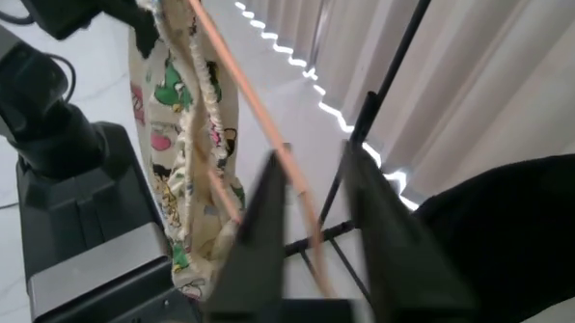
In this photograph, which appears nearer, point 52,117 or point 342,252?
point 52,117

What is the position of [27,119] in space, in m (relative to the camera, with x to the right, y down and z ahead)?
(-0.297, -0.048, 0.355)

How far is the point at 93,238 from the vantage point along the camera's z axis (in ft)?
1.293

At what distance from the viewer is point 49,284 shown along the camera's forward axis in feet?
1.172

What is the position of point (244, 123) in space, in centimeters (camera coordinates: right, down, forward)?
(-23.5, -20.8, 171.7)

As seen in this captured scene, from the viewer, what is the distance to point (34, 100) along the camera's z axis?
34.7 centimetres

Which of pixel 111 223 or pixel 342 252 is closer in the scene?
pixel 111 223

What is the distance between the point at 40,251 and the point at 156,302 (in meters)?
0.159

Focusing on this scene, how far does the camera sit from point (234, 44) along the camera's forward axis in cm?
224.0

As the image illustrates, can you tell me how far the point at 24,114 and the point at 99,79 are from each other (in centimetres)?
165.2

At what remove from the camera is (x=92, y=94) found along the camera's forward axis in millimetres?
1678

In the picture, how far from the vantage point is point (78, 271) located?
367 mm

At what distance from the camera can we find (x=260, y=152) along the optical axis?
1.606 metres

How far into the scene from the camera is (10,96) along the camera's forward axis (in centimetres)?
33.2

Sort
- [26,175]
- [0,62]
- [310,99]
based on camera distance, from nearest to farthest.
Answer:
[0,62]
[26,175]
[310,99]

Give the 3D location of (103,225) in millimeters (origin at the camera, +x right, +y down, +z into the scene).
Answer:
(-238, 82, 405)

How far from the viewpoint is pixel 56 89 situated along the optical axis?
0.368m

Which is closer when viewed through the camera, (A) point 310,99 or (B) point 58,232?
(B) point 58,232

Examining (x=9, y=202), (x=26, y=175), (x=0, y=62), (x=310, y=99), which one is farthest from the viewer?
(x=310, y=99)

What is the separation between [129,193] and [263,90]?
1580mm

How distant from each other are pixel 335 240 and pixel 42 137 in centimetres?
115.5

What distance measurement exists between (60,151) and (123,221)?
0.121 meters

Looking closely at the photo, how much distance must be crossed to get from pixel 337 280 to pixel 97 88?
159.1 cm
